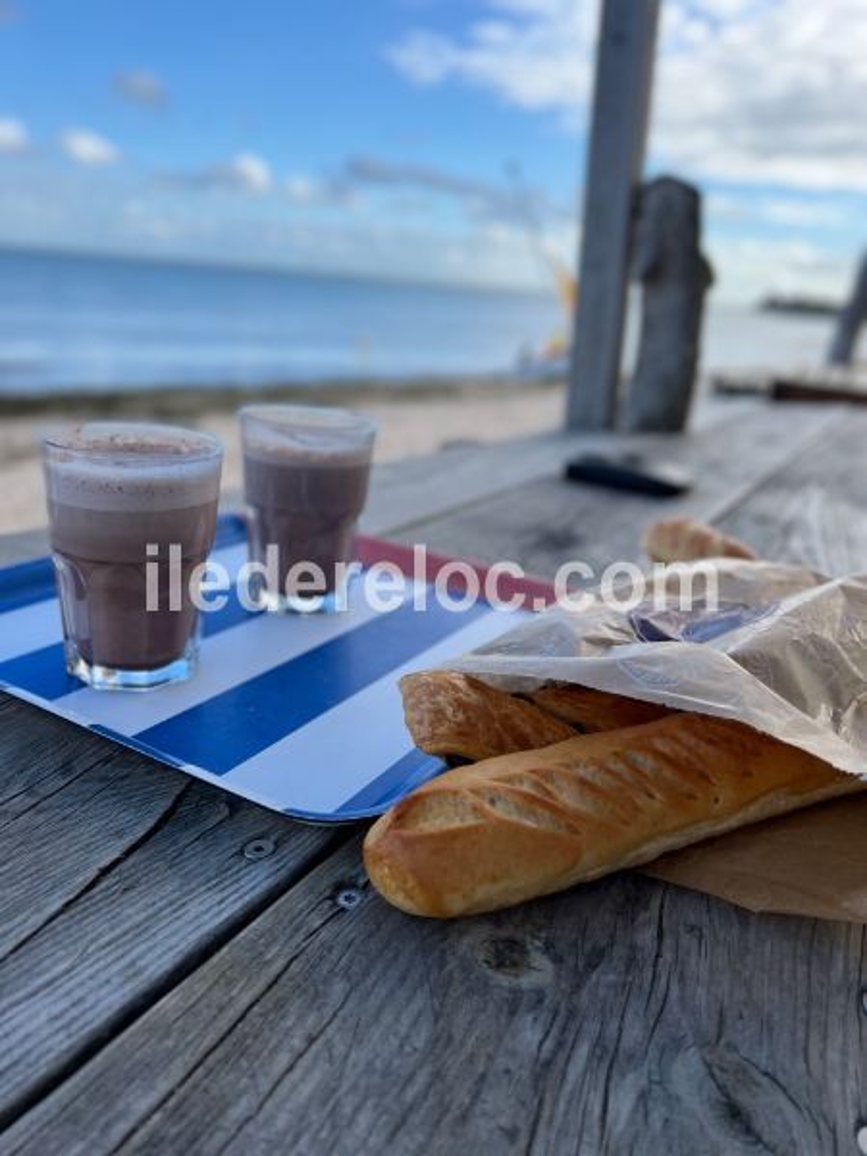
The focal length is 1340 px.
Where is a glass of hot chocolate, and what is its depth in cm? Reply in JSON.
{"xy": [130, 546], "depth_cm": 65.1}
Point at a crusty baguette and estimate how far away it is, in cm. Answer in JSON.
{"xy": [584, 810], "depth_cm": 52.1}
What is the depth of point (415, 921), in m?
0.513
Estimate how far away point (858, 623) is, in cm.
63.4
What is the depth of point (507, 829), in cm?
50.7
